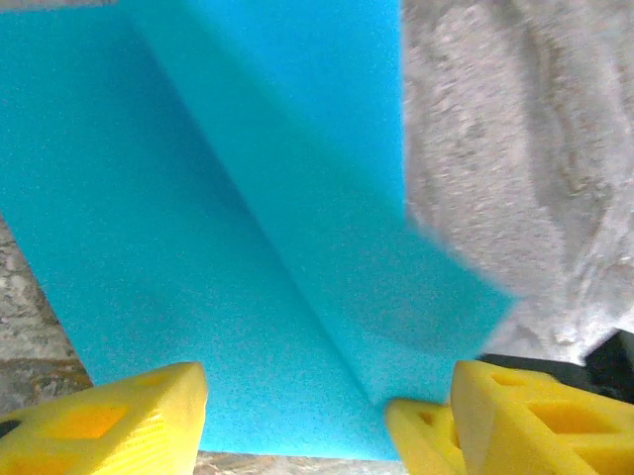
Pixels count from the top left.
(1) Estimate how far from the lens the surface at (x=413, y=190) is.
Solution: ~12.9 cm
(2) Estimate how far from the lens the surface at (x=115, y=71) is.
Solution: ~7.5 cm
(3) Estimate how far from the lens the surface at (x=77, y=233) is.
Solution: ~8.0 cm
(4) Estimate how far from the lens the surface at (x=190, y=243) is.
Solution: ~9.4 cm
